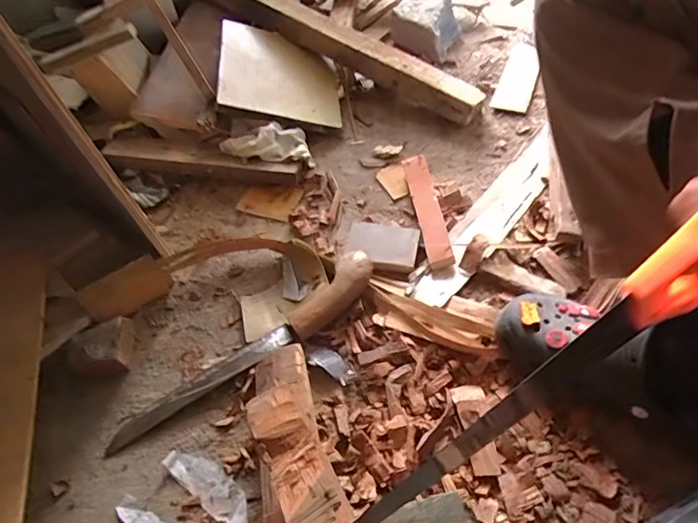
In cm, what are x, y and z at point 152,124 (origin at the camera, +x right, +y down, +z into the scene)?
(-31.9, -22.4, 77.9)

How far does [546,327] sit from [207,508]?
399mm

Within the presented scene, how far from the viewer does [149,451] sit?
52.7cm

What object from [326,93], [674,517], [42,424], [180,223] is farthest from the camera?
[326,93]

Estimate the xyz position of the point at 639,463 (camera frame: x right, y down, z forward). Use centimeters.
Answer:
(29.3, 20.4, 45.1)

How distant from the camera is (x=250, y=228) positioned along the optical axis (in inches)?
27.60

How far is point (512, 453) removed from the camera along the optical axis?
0.467 m

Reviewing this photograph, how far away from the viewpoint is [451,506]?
14.43 inches

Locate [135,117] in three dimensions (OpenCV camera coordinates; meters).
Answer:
(-0.344, -0.234, 0.777)

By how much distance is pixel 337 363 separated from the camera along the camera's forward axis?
543 millimetres

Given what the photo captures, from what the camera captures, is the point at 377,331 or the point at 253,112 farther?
the point at 253,112

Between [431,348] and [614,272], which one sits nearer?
[614,272]

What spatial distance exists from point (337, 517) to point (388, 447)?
17.7 cm

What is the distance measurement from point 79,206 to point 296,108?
368 millimetres

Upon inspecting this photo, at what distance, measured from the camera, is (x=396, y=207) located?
696mm

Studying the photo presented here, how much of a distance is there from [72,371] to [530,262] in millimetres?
590

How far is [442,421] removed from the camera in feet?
1.574

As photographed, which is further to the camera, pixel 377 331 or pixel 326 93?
pixel 326 93

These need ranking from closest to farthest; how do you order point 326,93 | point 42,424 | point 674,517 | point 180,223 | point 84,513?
point 674,517 → point 84,513 → point 42,424 → point 180,223 → point 326,93

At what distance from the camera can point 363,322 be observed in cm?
58.4

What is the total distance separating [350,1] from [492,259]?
0.684 metres

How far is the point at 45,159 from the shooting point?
73.5 cm

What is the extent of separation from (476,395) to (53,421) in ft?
1.588
